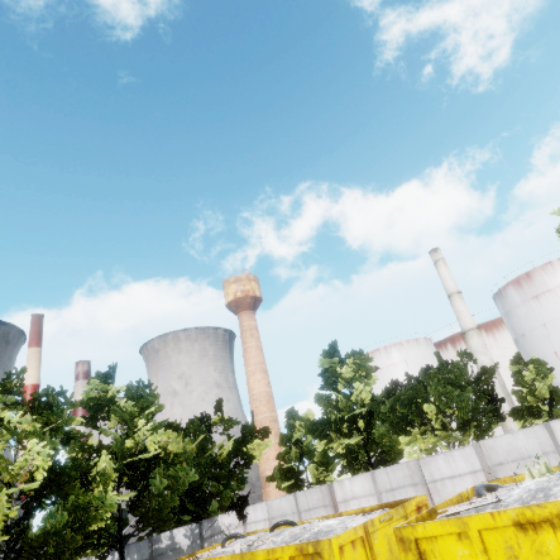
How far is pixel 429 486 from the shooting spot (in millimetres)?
17127

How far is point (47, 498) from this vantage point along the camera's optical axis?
16.1 meters

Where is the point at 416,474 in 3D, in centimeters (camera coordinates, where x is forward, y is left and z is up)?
(1783, -614, -853)

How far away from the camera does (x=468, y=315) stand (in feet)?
151

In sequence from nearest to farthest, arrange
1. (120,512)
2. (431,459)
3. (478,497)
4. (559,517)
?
(559,517) → (478,497) → (431,459) → (120,512)

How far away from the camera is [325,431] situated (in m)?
22.6

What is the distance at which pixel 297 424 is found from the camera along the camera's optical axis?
101 feet

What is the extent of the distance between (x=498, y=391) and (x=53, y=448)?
1637 inches

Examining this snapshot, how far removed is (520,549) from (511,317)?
4163 cm

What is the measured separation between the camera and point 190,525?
2505 centimetres

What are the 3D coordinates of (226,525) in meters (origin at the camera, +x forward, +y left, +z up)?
(26.19, 2.93, -14.75)

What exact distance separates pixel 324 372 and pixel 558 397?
14.3m

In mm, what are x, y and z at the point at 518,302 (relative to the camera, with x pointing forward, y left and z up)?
(41986, -26531, -2530)

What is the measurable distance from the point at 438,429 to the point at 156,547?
53.5 ft

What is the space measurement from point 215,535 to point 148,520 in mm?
7839

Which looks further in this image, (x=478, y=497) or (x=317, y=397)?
(x=317, y=397)

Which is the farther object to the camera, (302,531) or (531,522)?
(302,531)

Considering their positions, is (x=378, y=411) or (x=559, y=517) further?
(x=378, y=411)

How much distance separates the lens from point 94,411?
20239mm

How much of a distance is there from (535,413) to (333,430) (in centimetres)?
1216

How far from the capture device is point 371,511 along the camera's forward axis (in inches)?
656

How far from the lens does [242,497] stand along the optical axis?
27.0 m

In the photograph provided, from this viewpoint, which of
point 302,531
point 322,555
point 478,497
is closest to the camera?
point 478,497
